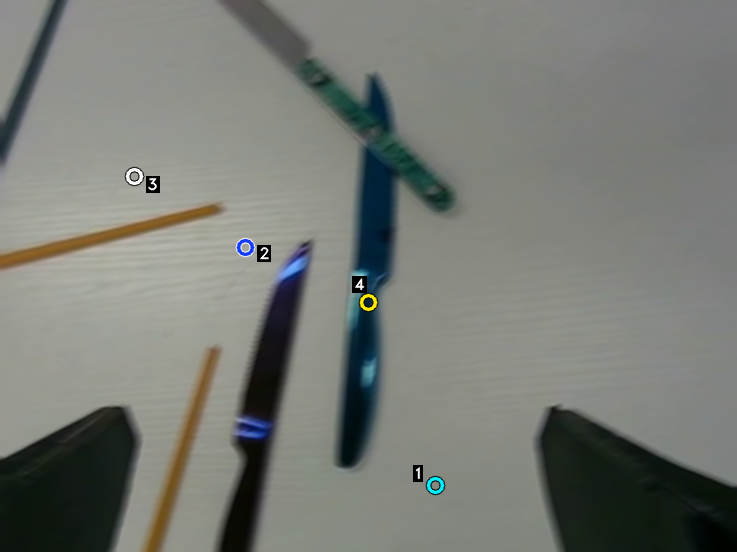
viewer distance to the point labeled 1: 14 in
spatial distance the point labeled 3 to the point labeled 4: 6 in
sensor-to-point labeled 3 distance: 16 in
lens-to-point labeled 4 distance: 15 in
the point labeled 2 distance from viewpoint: 15 in
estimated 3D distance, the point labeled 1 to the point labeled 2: 6 in
